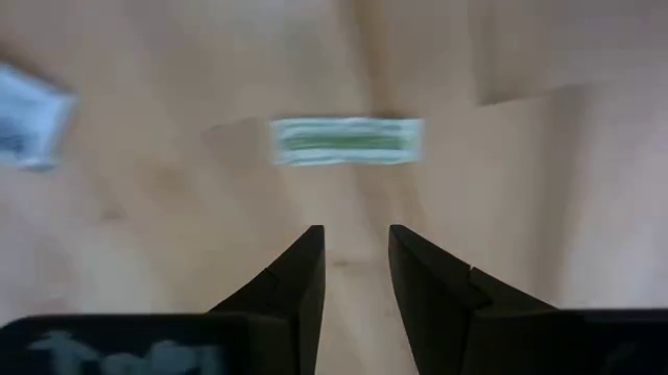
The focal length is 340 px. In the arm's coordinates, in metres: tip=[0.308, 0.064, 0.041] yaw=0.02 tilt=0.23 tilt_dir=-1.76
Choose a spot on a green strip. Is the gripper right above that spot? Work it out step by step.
Green strip: pixel (348, 141)
Going straight down, the gripper lands at: (362, 155)
Offset right in the image ≈ -0.007 m
Offset up in the image ≈ 0.007 m
Image right, in the arm's axes = (cos(yaw), sin(yaw)) = (cos(0.02), sin(0.02)) = (1.000, 0.020)
Image up, in the arm's axes = (-sin(yaw), cos(yaw)) = (-0.020, 1.000)
Move = offset right · image right + offset up · image up = -0.007 · (1.000, 0.020) + 0.007 · (-0.020, 1.000) = (-0.007, 0.007) m
Goal = tip + move = (0.308, 0.064) + (-0.007, 0.007) = (0.301, 0.071) m
Distance to move = √((-0.007)² + 0.007²) = 0.010 m
Lined up (within 0.02 m)? 0.010 < 0.02, so yes
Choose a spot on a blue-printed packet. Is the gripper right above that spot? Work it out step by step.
Blue-printed packet: pixel (26, 125)
Going straight down, the gripper lands at: (362, 155)
Offset right in the image ≈ -0.148 m
Offset up in the image ≈ 0.017 m
Image right, in the arm's axes = (cos(yaw), sin(yaw)) = (cos(0.02), sin(0.02)) = (1.000, 0.020)
Image up, in the arm's axes = (-sin(yaw), cos(yaw)) = (-0.020, 1.000)
Move = offset right · image right + offset up · image up = -0.148 · (1.000, 0.020) + 0.017 · (-0.020, 1.000) = (-0.148, 0.014) m
Goal = tip + move = (0.308, 0.064) + (-0.148, 0.014) = (0.160, 0.078) m
Distance to move = √((-0.148)² + 0.014²) = 0.149 m
Lined up (within 0.02 m)? 0.149 ≥ 0.02, so no
